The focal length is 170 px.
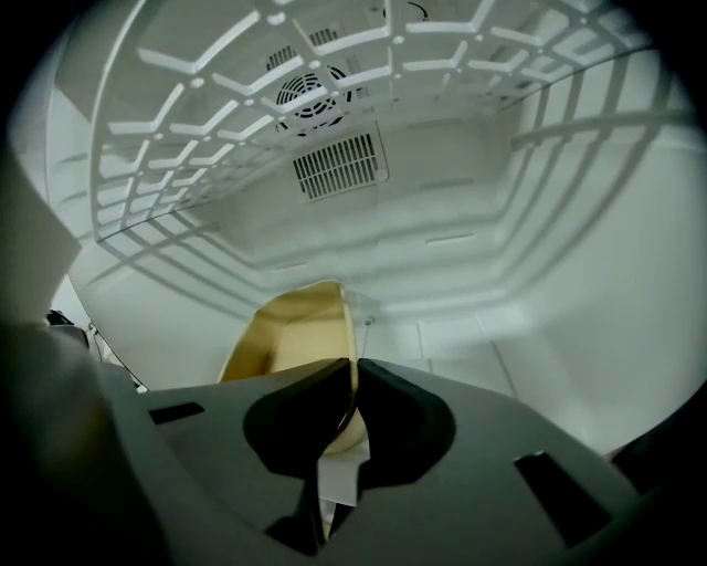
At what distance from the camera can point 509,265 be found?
15.2cm

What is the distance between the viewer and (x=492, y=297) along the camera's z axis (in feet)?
0.580

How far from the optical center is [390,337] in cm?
18.8

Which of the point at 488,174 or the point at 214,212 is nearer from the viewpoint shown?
the point at 488,174

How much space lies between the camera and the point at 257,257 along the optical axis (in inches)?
9.14

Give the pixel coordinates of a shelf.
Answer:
(333, 75)

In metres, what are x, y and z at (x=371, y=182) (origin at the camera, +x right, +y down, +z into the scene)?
(0.017, -0.103, 0.162)

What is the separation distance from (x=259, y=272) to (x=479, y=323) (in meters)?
0.314

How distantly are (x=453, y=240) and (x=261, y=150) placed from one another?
251mm

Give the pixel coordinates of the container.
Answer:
(288,341)

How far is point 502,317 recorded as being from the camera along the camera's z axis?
15.3 cm

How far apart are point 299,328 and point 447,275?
197 millimetres

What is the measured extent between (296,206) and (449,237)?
183 millimetres

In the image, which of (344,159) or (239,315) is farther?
(239,315)

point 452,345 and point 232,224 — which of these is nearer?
point 452,345

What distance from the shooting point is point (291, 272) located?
0.237m

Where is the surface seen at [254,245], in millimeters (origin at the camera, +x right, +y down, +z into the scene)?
(-150, -51, 223)

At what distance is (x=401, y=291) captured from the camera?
0.722ft

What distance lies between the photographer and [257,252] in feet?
0.748
